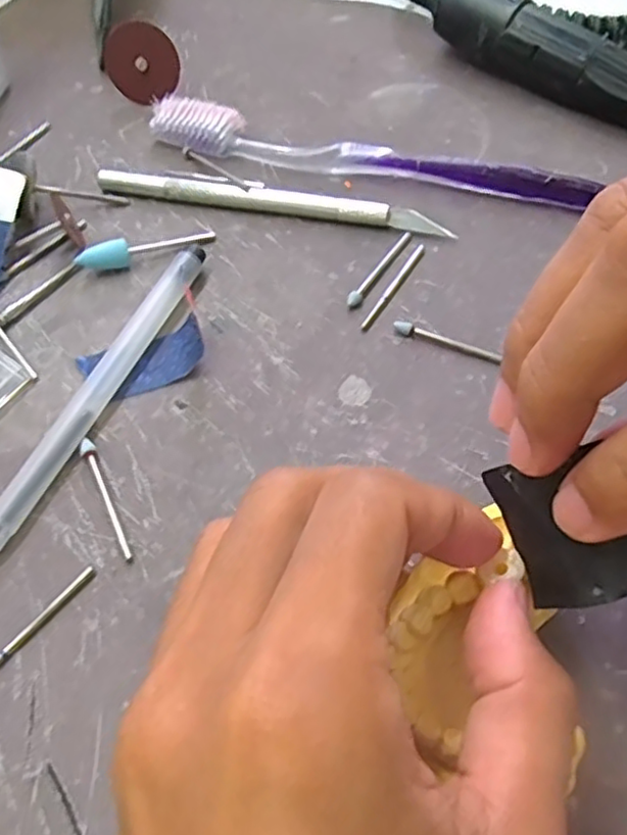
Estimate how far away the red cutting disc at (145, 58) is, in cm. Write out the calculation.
Opposite edges: (141, 20), (141, 105)
Actual size across the line of sight ≈ 3.6 cm
Size in pixels = 105 - 20 = 85 px
Focal length ≈ 670 px
Distance = focal length * actual size / size in pixels = 670 * 3.6 / 85 = 28.4 cm
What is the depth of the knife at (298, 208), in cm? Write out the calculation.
Opposite edges: (97, 178), (437, 224)
Actual size across the line of sight ≈ 13.1 cm
Size in pixels = sqrt((437 - 97)^2 + (224 - 178)^2) = 343 px
Distance = focal length * actual size / size in pixels = 670 * 13.1 / 343 = 25.6 cm
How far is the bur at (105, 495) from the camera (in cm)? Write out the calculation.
Opposite edges: (84, 438), (127, 563)
Actual size across the line of sight ≈ 3.8 cm
Size in pixels = sqrt((127 - 84)^2 + (563 - 438)^2) = 132 px
Distance = focal length * actual size / size in pixels = 670 * 3.8 / 132 = 19.3 cm
